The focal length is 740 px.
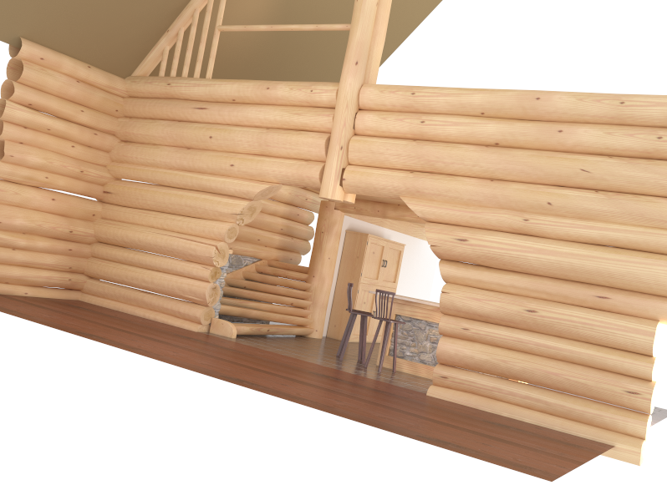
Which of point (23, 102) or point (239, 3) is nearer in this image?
point (23, 102)

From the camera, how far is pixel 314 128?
1227cm

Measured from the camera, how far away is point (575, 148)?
997 cm

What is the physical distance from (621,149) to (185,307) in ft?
25.1

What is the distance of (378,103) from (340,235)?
477 cm

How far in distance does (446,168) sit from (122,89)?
7094mm

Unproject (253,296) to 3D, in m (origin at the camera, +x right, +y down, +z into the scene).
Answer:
(-1.62, 0.95, 15.11)

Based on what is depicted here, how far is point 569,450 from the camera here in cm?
821

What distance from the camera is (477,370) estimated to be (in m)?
10.2

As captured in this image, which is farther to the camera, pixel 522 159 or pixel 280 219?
pixel 280 219

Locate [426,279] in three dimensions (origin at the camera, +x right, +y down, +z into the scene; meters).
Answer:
(2.57, 0.81, 20.37)

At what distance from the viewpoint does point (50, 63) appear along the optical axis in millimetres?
13206

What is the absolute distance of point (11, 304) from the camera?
1201 cm

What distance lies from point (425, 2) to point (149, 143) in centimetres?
777

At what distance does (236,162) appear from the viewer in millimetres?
12876

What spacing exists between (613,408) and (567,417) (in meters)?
0.58

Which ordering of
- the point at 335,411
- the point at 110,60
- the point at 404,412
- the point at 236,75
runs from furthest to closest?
1. the point at 236,75
2. the point at 110,60
3. the point at 404,412
4. the point at 335,411

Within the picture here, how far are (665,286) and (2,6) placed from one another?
35.6 feet

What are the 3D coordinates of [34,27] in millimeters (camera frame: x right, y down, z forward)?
(-5031, -3756, 12767)

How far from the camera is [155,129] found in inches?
551

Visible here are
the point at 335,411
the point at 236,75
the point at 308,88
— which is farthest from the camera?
the point at 236,75

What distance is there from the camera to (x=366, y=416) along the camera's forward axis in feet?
26.3

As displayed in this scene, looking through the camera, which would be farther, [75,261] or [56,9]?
[75,261]
